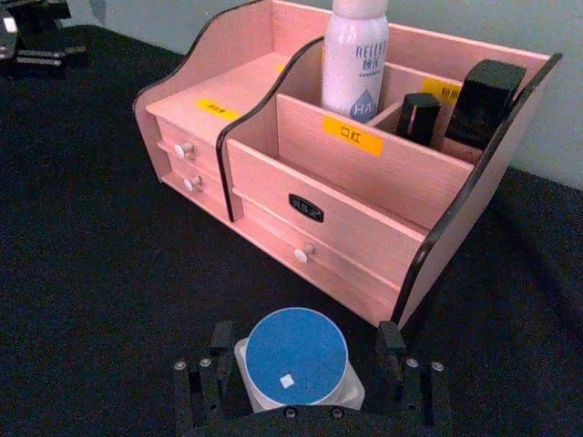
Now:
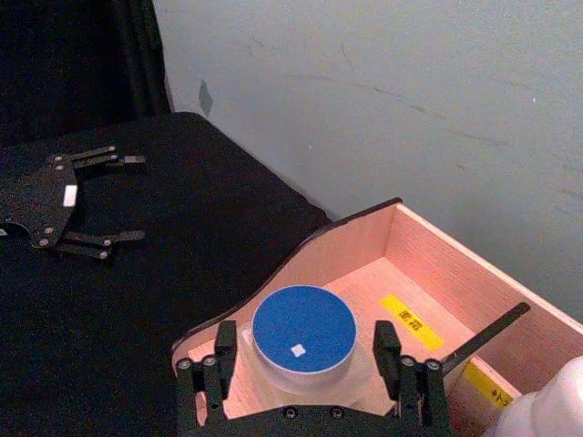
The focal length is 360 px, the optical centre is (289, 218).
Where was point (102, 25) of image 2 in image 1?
out of view
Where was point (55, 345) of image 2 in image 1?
[25, 174]
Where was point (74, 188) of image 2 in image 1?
[11, 19]
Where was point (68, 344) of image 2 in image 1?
[37, 171]
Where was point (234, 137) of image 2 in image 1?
[135, 34]
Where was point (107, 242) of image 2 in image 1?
[56, 55]
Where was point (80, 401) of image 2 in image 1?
[64, 194]
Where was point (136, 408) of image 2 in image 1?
[111, 188]
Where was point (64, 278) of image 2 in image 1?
[10, 140]
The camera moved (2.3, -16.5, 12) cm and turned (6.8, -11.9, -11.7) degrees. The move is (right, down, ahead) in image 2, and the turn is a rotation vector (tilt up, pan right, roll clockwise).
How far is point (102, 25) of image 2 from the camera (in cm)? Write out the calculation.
Same point in image 1: out of view, so can't triangulate
Depth ≈ 74.4 cm
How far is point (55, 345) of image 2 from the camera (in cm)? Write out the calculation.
Same point in image 1: (25, 174)
Lens distortion: small
With the camera's turn undone = (25, 174) rotated by (-6.8, 11.9, 11.7) degrees = (136, 180)
Parallax in y = 180 − 345 = -165 px
Pixels from centre = 180 − 218 = -38 px
Depth = (focal length × move down − pixels from centre × move ahead) / parallax = (360 × (-16.5) − (-38) × 12) / (-165) = (-5940 − (-456)) / (-165) = -5484 / (-165) = 33.2 cm
